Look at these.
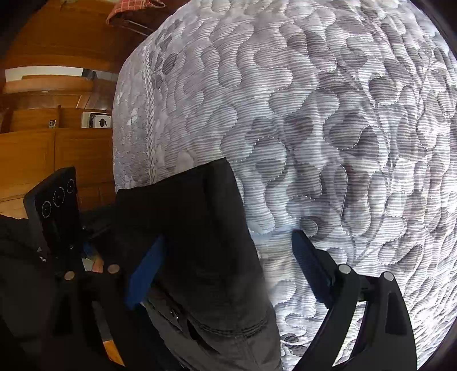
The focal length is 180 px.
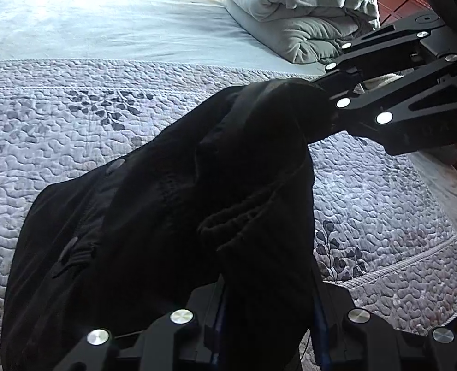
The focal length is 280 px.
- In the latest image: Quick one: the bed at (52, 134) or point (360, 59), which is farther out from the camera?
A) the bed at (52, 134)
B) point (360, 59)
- A
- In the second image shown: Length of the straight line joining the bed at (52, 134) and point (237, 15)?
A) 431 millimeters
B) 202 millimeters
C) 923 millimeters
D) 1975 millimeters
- C
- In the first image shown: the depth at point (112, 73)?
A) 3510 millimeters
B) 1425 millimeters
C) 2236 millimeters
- B
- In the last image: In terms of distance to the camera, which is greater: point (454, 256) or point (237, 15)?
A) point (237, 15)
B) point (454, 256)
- A
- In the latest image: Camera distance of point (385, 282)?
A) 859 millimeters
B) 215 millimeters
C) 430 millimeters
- C
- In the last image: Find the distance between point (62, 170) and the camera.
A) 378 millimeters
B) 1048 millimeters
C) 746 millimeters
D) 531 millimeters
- A
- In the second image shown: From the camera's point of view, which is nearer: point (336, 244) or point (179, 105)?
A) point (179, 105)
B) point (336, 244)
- B
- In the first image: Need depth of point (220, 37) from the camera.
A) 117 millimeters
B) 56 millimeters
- A
